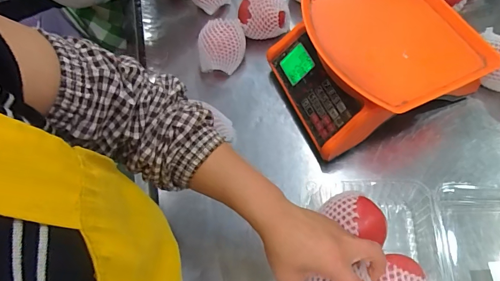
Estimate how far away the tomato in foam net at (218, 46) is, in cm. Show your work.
Edge pixels: (226, 18), (227, 75)
Real span ≈ 10.8 cm
Span in the image = √((227 − 226)² + (75 − 18)²) = 57 px
Focal length ≈ 350 px
Distance = focal length × real span ÷ span in the image = 350 × 10.8 ÷ 57 = 66.3 cm
